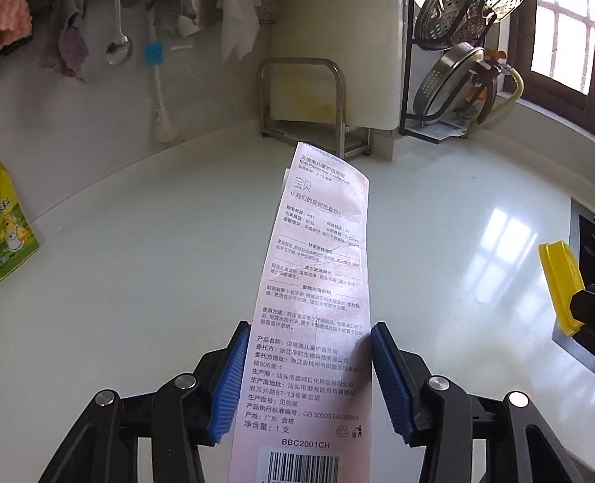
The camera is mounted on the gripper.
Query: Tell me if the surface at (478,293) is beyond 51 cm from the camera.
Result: No
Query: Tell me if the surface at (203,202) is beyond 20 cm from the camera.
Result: Yes
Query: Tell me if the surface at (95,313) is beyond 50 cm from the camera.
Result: No
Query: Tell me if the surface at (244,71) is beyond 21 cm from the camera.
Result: Yes
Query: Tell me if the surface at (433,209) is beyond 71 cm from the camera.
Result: No
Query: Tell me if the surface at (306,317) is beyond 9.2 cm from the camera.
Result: Yes
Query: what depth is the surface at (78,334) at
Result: About 21.1 cm
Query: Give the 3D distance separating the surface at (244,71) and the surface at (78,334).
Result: About 50.7 cm
